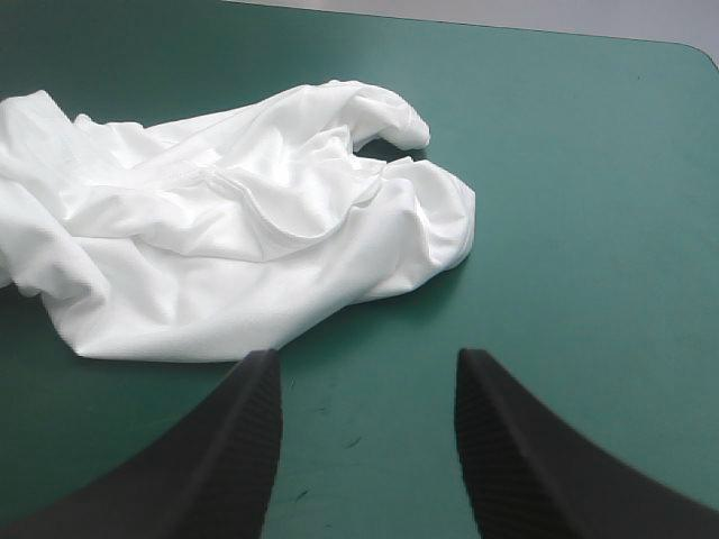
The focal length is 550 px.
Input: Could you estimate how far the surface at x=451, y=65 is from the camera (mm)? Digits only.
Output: 563
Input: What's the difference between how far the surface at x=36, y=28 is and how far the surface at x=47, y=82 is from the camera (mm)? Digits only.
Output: 87
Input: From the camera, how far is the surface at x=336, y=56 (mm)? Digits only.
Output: 571
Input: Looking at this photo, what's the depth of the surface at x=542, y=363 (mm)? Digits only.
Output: 299
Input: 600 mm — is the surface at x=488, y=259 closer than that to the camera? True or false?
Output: True
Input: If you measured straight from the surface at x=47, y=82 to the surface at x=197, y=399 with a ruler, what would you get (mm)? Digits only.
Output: 379
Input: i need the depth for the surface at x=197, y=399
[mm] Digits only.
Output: 273
